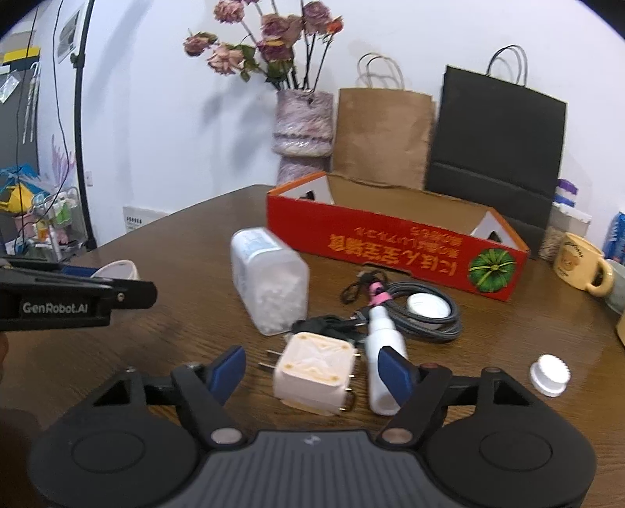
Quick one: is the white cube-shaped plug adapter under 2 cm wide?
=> No.
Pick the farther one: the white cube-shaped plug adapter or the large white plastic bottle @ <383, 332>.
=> The large white plastic bottle is the farther one.
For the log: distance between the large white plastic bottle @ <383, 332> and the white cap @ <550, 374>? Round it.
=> The distance is about 16 cm.
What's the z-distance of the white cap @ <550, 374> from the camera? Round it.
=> It's about 18 cm away.
